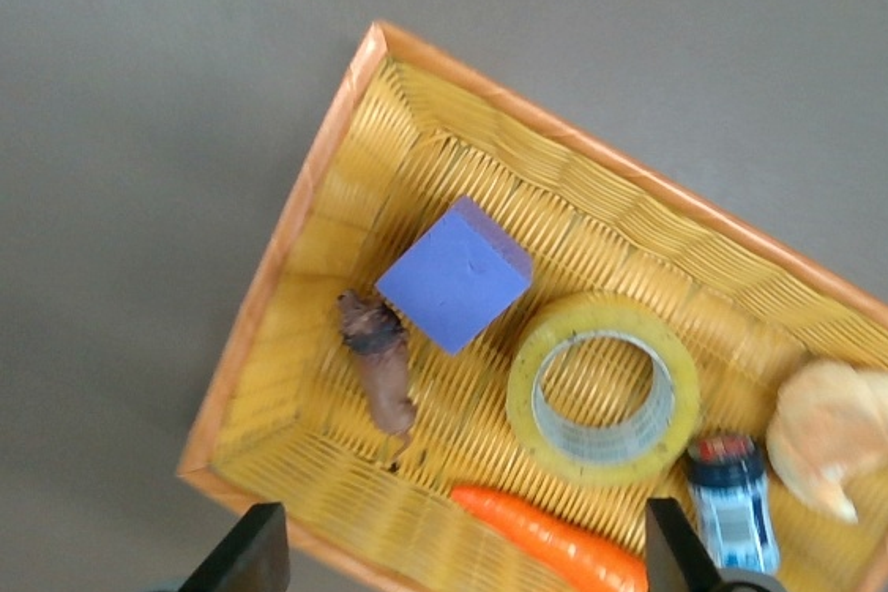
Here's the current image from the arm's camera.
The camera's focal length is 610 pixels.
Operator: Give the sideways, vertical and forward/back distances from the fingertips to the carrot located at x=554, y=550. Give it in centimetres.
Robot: 4.3 cm right, 13.7 cm down, 21.7 cm forward
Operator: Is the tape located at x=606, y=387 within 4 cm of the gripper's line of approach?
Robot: No
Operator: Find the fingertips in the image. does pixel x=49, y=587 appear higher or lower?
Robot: Lower
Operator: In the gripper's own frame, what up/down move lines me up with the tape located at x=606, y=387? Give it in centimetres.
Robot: 3.3 cm down
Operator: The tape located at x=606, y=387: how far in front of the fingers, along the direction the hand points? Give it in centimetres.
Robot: About 23.3 cm
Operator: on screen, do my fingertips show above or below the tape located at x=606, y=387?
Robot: Below
